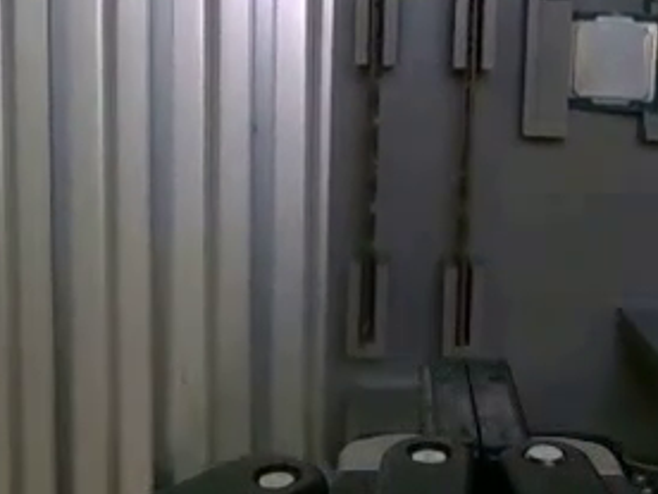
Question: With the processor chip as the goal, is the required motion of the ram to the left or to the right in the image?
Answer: right

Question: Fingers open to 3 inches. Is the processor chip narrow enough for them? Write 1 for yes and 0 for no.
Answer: 1

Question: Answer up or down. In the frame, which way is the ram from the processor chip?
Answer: down

